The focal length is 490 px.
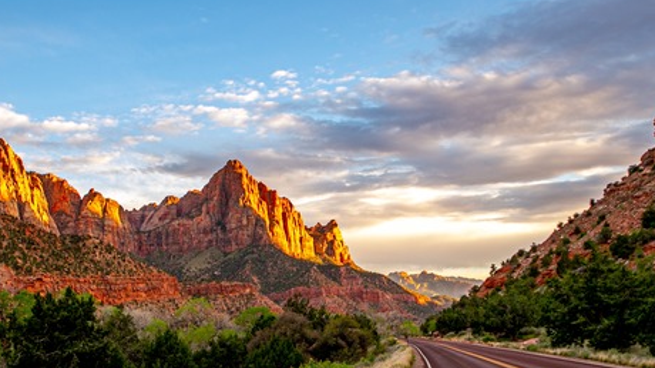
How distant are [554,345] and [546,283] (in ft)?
110

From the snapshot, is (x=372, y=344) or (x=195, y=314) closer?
(x=372, y=344)

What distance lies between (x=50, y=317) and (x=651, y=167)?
7526 centimetres

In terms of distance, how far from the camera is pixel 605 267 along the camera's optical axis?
128 feet

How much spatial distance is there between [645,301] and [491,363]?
8.37 meters

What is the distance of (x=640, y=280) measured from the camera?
30.7 meters

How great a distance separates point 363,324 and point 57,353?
98.0 ft

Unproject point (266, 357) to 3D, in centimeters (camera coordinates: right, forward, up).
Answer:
(-417, 3140, -1157)

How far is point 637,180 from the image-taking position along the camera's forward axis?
72.2 m

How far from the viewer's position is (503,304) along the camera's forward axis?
5923 centimetres

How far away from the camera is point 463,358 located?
3107cm

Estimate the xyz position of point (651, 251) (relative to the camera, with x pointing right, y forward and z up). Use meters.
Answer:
(29.77, 49.61, -6.57)

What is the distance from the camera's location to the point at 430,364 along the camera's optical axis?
93.2ft

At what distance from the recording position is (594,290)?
33.7 m

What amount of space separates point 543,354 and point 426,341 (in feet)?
127

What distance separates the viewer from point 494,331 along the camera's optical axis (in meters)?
60.0

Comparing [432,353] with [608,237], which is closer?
[432,353]

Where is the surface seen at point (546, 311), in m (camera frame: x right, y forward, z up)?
(18.78, 44.97, -11.37)

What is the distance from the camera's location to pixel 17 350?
29672 millimetres

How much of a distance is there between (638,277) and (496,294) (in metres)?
45.7
